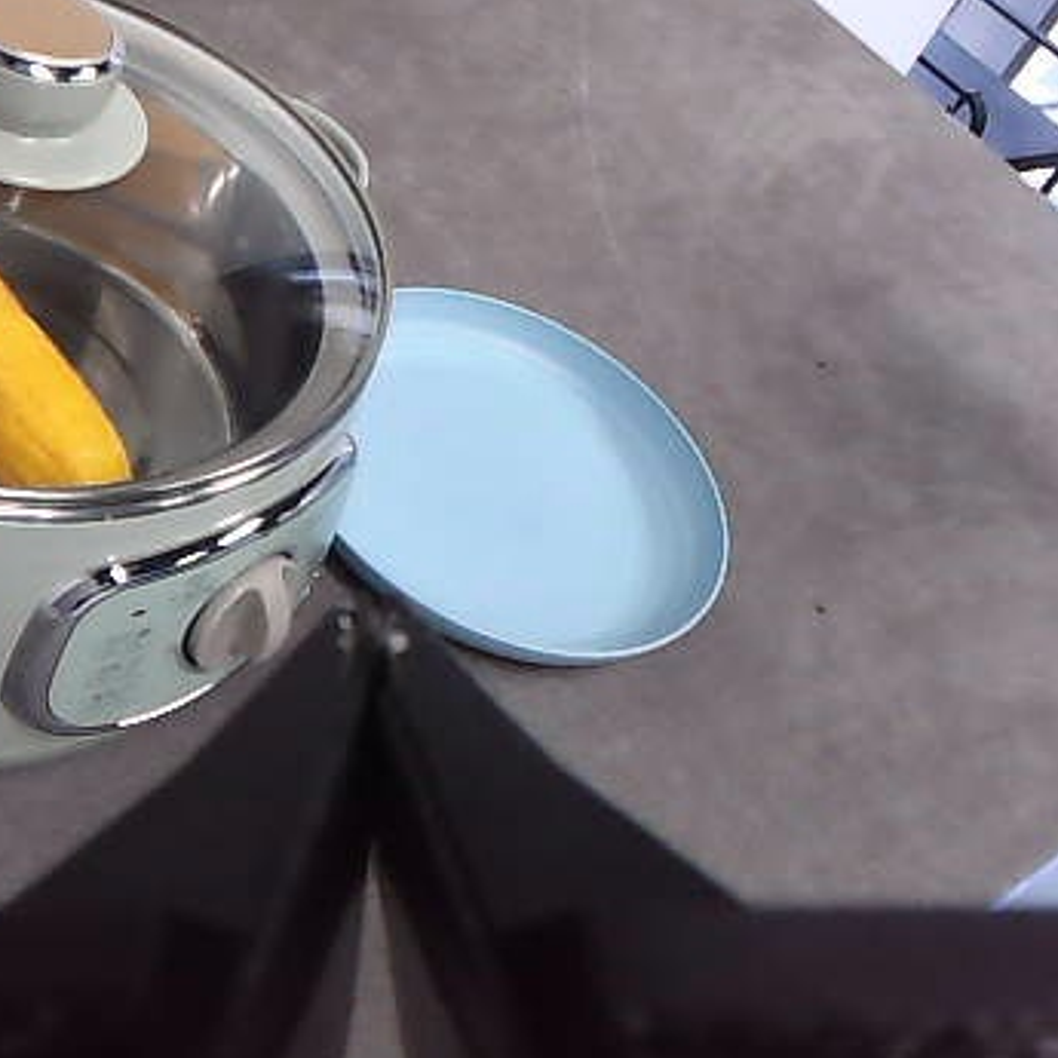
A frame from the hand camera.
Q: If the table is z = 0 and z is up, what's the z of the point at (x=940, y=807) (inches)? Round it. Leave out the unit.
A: 0
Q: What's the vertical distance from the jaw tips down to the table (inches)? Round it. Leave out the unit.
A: 12
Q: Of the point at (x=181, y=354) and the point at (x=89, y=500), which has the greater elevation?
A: point at (x=89, y=500)
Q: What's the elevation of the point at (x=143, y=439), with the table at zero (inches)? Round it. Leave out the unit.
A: 2
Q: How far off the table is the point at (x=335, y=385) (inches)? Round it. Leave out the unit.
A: 5
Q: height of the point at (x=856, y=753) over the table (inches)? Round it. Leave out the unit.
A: 0
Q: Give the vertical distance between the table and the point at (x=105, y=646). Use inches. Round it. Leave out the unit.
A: 4
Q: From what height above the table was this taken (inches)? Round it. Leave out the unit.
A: 16
